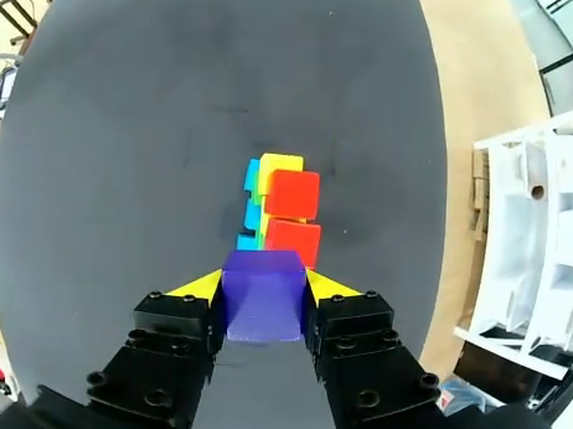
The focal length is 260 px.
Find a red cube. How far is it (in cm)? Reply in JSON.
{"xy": [294, 190], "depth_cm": 16.5}
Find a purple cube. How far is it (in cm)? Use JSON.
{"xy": [263, 283], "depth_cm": 8.3}
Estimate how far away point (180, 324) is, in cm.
6.2
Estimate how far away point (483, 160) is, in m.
1.157
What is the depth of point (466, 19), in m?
1.347
